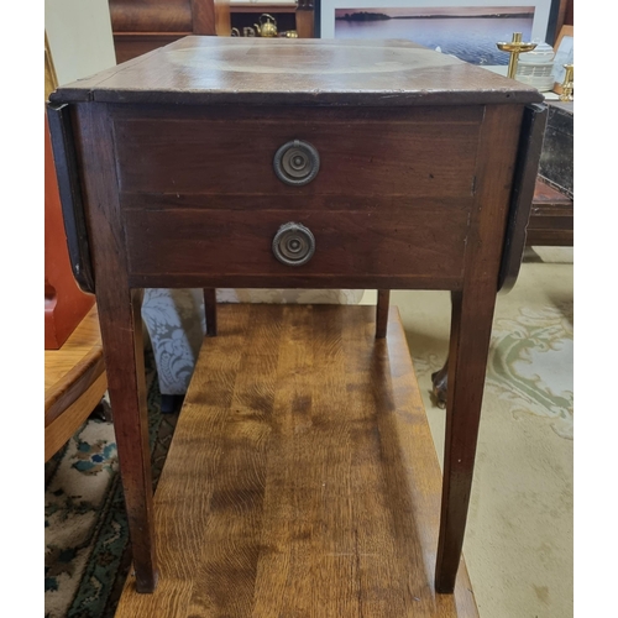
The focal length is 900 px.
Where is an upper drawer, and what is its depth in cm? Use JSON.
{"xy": [329, 131], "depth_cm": 100.3}
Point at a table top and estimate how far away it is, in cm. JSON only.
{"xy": [296, 77], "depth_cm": 107.3}
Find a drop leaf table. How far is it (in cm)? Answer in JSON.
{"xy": [296, 204], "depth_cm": 103.5}
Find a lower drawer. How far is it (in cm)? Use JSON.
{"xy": [331, 234], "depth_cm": 105.1}
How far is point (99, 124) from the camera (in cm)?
99.5
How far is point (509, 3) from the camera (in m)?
2.463
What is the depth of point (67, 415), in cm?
135.5
